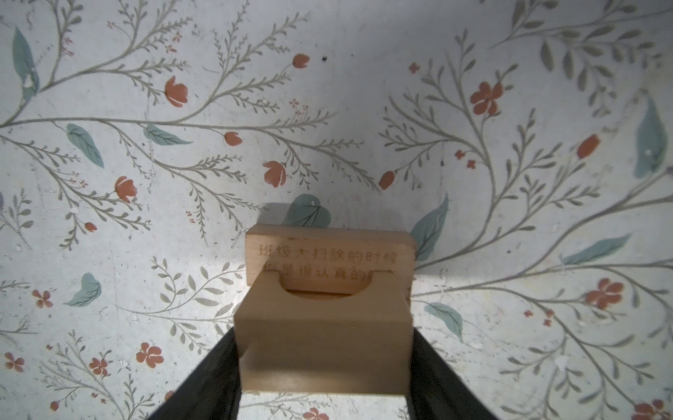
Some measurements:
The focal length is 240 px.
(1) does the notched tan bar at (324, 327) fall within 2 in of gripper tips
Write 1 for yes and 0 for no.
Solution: 1
